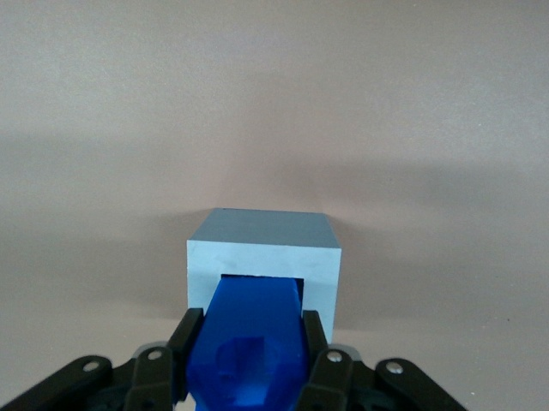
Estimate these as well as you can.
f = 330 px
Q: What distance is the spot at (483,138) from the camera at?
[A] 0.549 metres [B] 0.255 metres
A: B
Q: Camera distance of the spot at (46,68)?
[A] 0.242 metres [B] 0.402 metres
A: A
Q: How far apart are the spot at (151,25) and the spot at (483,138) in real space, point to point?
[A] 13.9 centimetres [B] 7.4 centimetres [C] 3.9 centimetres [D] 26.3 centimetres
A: D
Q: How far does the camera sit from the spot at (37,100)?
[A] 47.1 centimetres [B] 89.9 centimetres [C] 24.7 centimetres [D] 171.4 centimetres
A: C
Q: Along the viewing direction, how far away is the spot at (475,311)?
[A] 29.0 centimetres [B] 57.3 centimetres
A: A
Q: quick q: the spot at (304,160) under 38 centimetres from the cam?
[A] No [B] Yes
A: B
